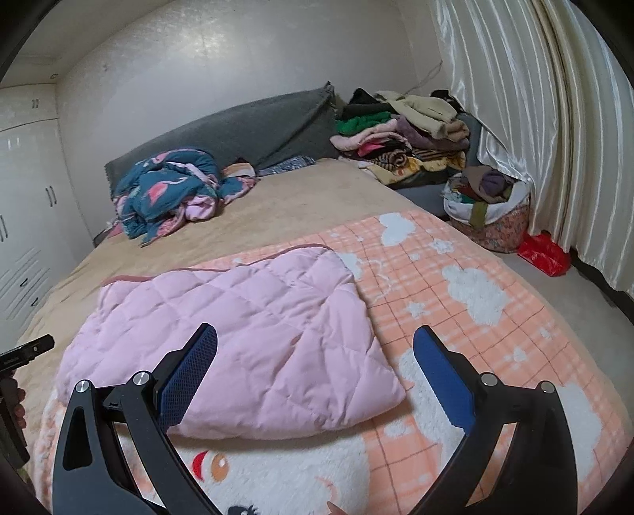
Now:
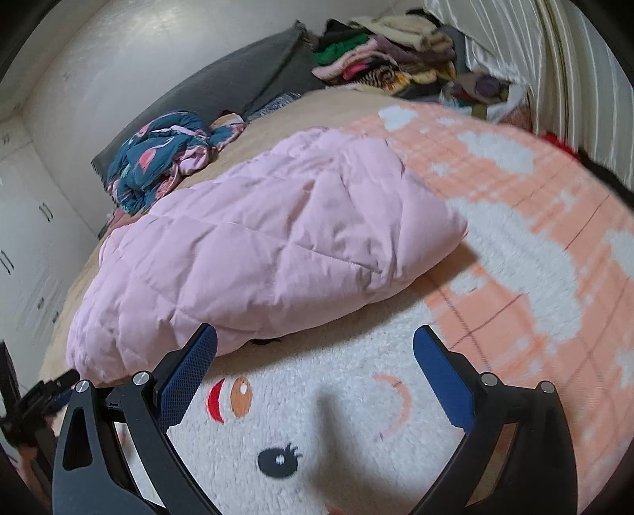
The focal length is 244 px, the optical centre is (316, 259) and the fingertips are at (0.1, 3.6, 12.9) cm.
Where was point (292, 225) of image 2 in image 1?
[276, 374]
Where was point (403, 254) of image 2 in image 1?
[350, 412]
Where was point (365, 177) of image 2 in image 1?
[340, 344]
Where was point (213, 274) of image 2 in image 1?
[214, 396]
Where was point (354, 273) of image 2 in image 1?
[313, 419]
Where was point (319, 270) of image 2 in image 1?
[290, 415]
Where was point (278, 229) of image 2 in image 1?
[266, 375]
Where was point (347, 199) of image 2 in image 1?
[321, 363]
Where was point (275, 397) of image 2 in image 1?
[245, 475]
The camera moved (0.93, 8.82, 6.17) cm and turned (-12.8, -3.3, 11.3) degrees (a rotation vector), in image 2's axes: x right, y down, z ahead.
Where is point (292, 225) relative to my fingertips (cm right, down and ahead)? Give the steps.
Match in image 1: (276, 374)
Lens distortion: too large to triangulate
Depth by eye ≈ 16.4 cm
Right of the camera = (x − centre x) × depth / focal length = (292 − 316) × 16.4 / 244 = -1.6 cm
Down from the camera = (y − centre y) × depth / focal length = (225 − 259) × 16.4 / 244 = -2.3 cm
From the fingertips = (right, down, depth) − fingertips = (-1.6, -2.3, 16.4) − (0.1, 3.6, 12.9) = (-1.7, -5.9, 3.5) cm
Is that point where the fingertips would close? no
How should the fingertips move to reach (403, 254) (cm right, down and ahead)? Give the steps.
Match in image 1: (350, 412)
Lens distortion: too large to triangulate
Depth by eye ≈ 15.1 cm
Right of the camera ≈ 5.6 cm
Down from the camera ≈ -0.3 cm
From the fingertips = (right, down, depth) − fingertips = (5.6, -0.3, 15.1) − (0.1, 3.6, 12.9) = (5.5, -3.9, 2.2) cm
Is that point where the fingertips would close? no
